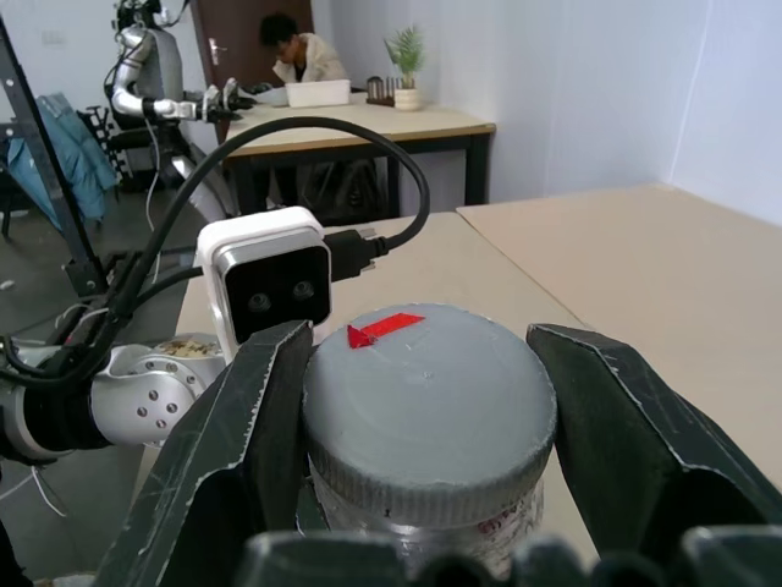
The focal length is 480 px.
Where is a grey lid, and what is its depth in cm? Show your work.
Position in the image: (430, 421)
Opposite edges: (304, 415), (555, 415)
Span in the image = 555 − 304 = 251 px
Actual span ≈ 4.3 cm
Distance from the camera = focal length × actual span / span in the image = 480 × 4.3 / 251 = 8.2 cm
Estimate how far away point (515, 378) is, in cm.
8.8
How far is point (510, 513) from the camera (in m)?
0.08
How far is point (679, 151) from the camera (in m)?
0.87
